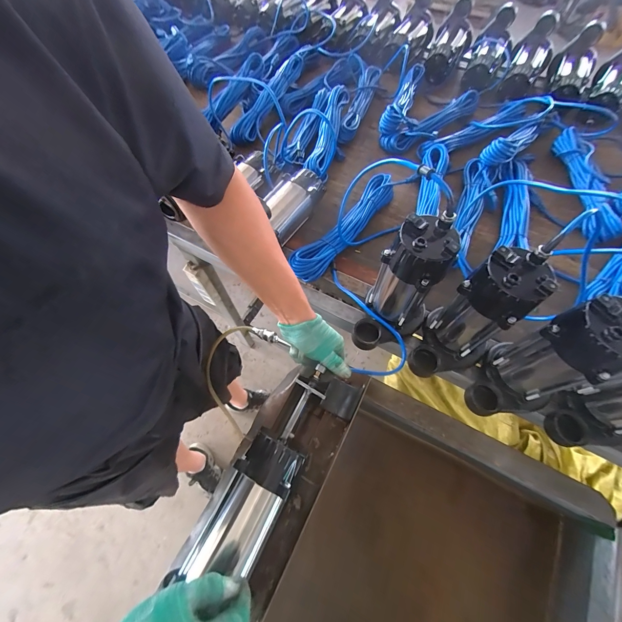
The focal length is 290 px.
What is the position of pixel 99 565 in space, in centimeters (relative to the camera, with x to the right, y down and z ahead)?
(-79.9, 96.2, 110.2)

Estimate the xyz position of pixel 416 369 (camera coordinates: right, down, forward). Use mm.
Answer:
(193, 107, 534)

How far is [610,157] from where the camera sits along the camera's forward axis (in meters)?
0.820

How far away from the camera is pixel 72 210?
18.3 cm

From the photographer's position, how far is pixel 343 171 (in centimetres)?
79.9

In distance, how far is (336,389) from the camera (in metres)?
0.533

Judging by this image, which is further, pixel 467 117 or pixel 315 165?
pixel 467 117

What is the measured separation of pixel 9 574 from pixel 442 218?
1770 mm

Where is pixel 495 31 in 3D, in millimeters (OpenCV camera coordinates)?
(588, -889, 928)

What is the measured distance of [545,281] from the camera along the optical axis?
36.8cm

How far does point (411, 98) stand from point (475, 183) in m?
0.355

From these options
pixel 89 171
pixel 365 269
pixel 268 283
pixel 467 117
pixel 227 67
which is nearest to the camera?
pixel 89 171

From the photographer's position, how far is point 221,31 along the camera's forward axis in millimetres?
1065

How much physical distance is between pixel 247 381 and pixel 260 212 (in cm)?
104.4

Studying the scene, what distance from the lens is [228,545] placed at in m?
0.414

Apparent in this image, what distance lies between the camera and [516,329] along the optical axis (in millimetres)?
597

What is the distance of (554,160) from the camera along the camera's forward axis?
2.552ft

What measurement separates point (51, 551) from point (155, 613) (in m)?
1.260

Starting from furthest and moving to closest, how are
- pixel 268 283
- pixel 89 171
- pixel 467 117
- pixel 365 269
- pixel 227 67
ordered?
pixel 227 67 > pixel 467 117 > pixel 365 269 > pixel 268 283 > pixel 89 171

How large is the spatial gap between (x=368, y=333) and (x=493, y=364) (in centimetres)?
22.3

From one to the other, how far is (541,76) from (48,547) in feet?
7.640

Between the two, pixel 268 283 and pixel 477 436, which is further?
pixel 477 436
